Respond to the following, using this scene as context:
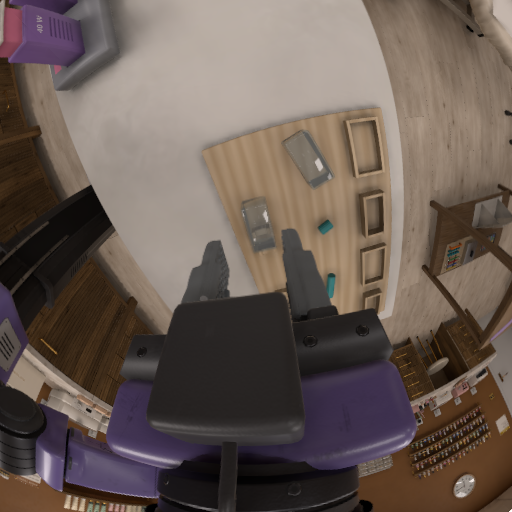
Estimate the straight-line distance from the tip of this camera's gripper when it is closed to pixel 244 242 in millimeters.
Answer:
134

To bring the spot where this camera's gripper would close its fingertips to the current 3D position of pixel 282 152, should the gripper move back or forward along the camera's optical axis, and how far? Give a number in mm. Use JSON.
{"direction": "forward", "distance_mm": 68}

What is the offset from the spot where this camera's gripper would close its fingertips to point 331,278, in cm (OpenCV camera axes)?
(11.3, 3.7, 15.4)

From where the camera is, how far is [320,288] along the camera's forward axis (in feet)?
0.315

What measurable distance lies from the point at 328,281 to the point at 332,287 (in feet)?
0.043

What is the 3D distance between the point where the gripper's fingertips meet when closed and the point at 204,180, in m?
0.141

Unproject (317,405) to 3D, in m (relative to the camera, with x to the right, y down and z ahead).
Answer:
(0.016, 0.039, 0.047)

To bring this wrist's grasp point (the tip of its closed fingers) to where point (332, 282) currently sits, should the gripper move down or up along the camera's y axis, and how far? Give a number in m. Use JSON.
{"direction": "down", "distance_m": 0.043}

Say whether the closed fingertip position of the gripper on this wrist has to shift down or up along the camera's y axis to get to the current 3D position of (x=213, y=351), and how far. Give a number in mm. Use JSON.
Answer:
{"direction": "down", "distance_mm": 24}

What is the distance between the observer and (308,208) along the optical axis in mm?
265

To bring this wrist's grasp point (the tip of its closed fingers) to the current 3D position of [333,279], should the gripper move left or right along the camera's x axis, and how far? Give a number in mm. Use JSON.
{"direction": "right", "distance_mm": 116}

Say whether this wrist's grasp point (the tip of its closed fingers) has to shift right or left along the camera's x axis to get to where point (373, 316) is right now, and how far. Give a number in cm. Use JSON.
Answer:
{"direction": "right", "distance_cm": 4.2}

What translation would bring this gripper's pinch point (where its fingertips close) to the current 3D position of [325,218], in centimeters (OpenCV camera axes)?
(9.1, -4.5, 11.4)

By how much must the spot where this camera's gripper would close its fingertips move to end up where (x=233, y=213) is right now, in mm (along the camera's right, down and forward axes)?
(-26, -49, 109)

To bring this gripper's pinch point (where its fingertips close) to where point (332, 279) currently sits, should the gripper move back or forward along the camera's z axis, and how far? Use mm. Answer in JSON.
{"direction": "forward", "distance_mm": 155}

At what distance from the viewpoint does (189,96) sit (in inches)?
7.60

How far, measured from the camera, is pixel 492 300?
1822 mm

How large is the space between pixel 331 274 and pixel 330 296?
0.039 m

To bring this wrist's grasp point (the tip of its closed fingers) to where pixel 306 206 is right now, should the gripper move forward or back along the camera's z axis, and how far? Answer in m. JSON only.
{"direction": "forward", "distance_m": 0.105}
